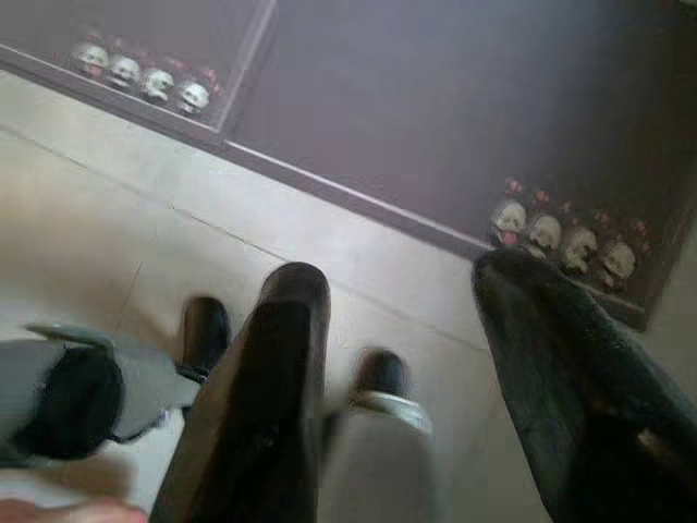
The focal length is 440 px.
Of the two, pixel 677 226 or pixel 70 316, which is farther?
pixel 70 316

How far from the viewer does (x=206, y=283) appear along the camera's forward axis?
66.1 centimetres

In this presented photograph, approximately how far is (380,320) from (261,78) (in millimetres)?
397

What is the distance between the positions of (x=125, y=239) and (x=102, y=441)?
0.401m

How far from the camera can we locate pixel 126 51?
0.678 metres

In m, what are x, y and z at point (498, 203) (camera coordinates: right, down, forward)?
(0.206, -0.075, 0.600)

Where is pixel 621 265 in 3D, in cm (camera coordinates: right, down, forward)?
(36.0, 0.9, 57.4)

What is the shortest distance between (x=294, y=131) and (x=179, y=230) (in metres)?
0.231

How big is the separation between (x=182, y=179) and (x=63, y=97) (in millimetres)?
249

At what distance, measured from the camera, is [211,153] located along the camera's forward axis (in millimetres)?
663

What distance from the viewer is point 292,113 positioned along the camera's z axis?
643mm

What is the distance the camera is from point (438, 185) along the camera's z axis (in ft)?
2.013

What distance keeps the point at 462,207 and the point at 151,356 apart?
0.428 meters

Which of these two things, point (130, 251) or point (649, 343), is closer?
point (649, 343)

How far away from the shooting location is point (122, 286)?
679 millimetres

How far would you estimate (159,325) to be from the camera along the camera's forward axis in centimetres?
66.8

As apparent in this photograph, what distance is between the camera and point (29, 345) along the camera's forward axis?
12.55 inches

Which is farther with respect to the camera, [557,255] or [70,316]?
[70,316]

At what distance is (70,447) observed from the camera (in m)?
0.324

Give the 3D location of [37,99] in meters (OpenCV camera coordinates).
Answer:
(-0.505, -0.258, 0.710)

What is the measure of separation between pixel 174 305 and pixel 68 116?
356 millimetres
